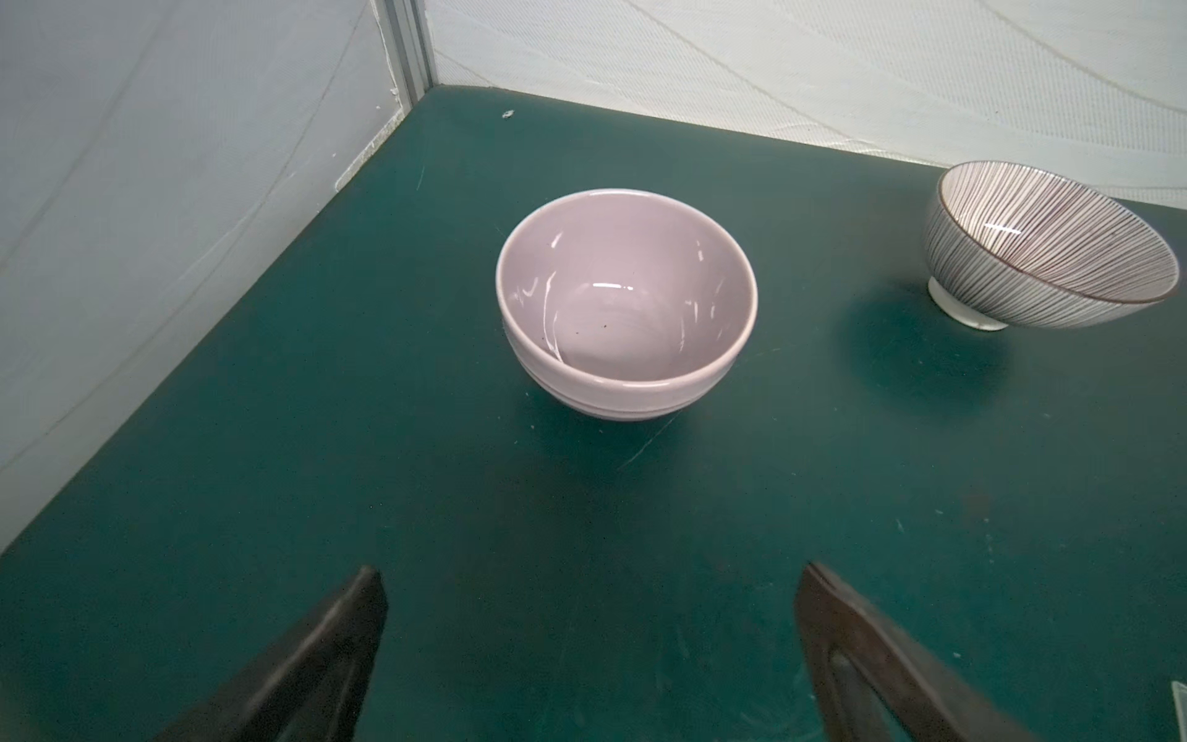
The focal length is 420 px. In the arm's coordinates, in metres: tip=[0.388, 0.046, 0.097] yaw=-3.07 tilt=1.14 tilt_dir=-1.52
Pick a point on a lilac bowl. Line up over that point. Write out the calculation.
Lilac bowl: at (626, 302)
Spot straight below the gripper: (579, 639)
Gap right in the picture ≈ 0.025 m
Gap up in the picture ≈ 0.151 m
Picture right, in the arm's axes = (cos(yaw), sin(yaw)) = (cos(-3.07), sin(-3.07)) = (-0.997, -0.072)
Picture up, in the arm's axes = (-sin(yaw), cos(yaw)) = (0.072, -0.997)
Move = gap right * picture right + gap up * picture up = 0.025 * (-0.997, -0.072) + 0.151 * (0.072, -0.997) = (-0.014, -0.152) m
New position = tip + move = (0.388, 0.046) + (-0.014, -0.152) = (0.374, -0.106) m
Length of the move = sqrt((-0.014)^2 + (-0.152)^2) = 0.153 m
Lined up to begin with (within 0.02 m)? 0.153 >= 0.02, so no
